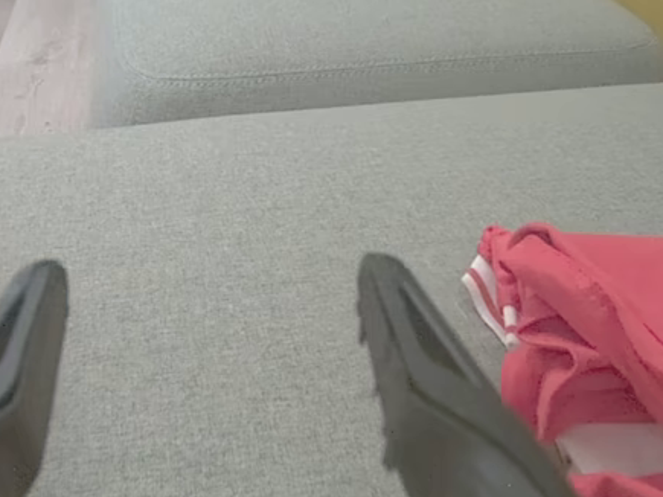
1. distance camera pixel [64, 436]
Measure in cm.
26
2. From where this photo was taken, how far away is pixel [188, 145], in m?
0.46
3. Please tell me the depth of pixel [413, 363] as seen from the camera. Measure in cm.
9
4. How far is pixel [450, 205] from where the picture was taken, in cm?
39
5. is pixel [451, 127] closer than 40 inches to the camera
Yep.
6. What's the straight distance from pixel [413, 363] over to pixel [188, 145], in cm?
39
